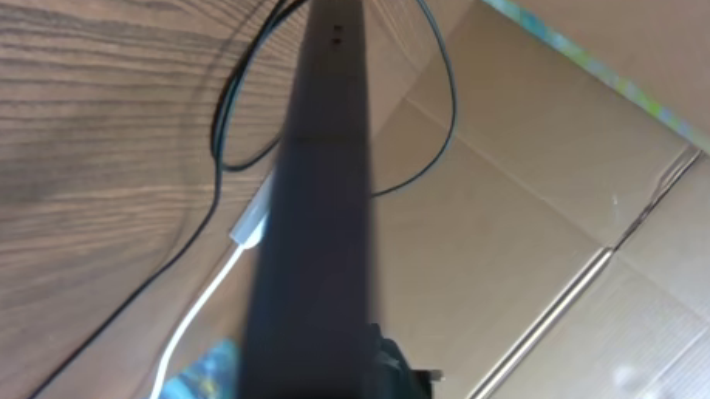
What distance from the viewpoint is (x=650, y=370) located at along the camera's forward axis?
0.858 metres

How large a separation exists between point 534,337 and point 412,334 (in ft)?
0.708

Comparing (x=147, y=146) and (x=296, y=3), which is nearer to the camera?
(x=147, y=146)

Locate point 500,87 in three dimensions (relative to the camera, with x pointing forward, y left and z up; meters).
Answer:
(0.875, -0.254, 0.196)

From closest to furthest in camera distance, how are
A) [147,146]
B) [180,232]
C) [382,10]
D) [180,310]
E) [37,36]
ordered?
[37,36] → [147,146] → [180,232] → [382,10] → [180,310]

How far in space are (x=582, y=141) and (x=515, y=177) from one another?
12.4 cm

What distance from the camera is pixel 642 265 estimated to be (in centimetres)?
84.7

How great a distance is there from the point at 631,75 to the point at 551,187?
0.219 meters

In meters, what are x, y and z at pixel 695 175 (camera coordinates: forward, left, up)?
(0.815, -0.551, 0.039)

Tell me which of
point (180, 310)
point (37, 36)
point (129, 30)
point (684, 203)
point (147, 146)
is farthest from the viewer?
point (684, 203)

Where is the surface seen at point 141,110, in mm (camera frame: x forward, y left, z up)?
(281, 121, 50)

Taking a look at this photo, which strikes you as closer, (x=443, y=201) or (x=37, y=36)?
(x=37, y=36)

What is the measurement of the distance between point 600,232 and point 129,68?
81.7 centimetres

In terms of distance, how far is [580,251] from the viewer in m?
0.868

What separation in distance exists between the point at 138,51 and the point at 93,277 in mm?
195

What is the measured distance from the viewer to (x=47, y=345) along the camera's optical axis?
1.227ft

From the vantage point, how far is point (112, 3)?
0.697 ft

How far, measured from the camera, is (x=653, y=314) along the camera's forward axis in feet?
2.787

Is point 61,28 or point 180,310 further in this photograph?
point 180,310

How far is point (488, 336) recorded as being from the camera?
91.5cm

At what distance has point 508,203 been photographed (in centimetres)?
88.9

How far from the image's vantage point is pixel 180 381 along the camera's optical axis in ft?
3.556

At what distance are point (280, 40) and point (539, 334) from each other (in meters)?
0.740
